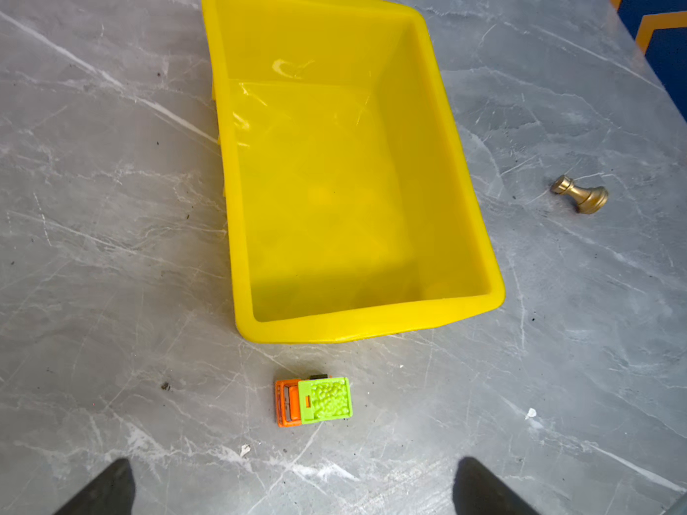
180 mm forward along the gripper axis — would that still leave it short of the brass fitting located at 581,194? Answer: yes
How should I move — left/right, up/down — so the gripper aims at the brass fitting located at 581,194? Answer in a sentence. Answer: Slide 308 mm to the right and 14 mm up.
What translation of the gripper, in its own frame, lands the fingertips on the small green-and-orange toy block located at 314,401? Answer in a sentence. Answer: In the end effector's own frame, reaching the small green-and-orange toy block located at 314,401 takes a move of 12 mm to the right, 74 mm down and 105 mm forward.
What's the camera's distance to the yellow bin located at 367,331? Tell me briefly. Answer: Depth: 191 mm.
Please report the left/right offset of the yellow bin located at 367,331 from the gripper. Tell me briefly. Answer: Best guess: 41 mm to the right.
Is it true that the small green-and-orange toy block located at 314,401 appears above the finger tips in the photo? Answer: Yes.
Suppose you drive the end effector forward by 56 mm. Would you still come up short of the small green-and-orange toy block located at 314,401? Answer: yes
